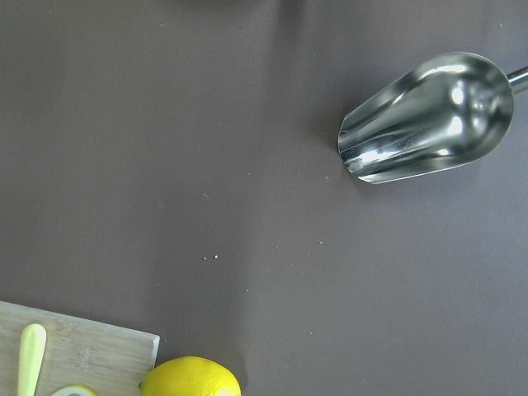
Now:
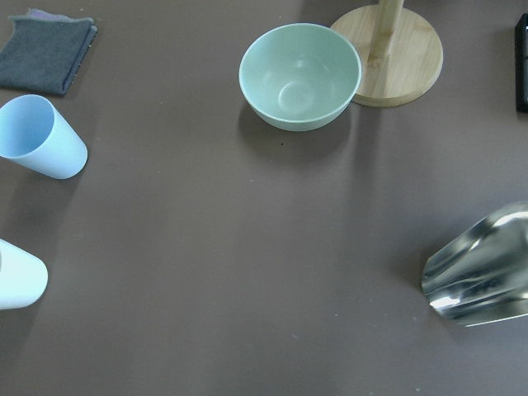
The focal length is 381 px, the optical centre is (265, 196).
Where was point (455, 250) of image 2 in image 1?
[377, 104]
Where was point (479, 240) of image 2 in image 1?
[403, 93]
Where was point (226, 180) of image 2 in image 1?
[131, 24]
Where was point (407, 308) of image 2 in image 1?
[322, 166]
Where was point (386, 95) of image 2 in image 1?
out of view
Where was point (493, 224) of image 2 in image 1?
[420, 77]
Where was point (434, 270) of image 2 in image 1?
[352, 125]
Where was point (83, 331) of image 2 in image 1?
out of view
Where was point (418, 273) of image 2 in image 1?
[336, 132]
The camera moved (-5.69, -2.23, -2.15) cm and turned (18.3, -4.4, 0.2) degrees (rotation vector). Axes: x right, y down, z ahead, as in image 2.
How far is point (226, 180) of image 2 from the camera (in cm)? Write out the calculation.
Same point in image 1: (131, 24)
Lens distortion: small
Corrected for the turn = (131, 24) rotated by (-18.3, 4.4, -0.2) degrees = (172, 159)
Shift in x = 172 − 226 = -54 px
Pixels from centre = 172 − 265 = -93 px
Depth = (focal length × move right − pixels from centre × move ahead) / shift = (381 × (-5.69) − (-93) × (-2.15)) / (-54) = (-2167.89 − 199.95) / (-54) = -2367.84 / (-54) = 43.8 cm
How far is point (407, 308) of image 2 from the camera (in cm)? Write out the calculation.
Same point in image 1: (322, 166)
Lens distortion: small
Corrected for the turn = (322, 166) rotated by (-18.3, 4.4, -0.2) degrees = (355, 290)
Shift in x = 355 − 407 = -52 px
Pixels from centre = 355 − 265 = 90 px
Depth = (focal length × move right − pixels from centre × move ahead) / shift = (381 × (-5.69) − 90 × (-2.15)) / (-52) = (-2167.89 − (-193.5)) / (-52) = -1974.39 / (-52) = 38.0 cm
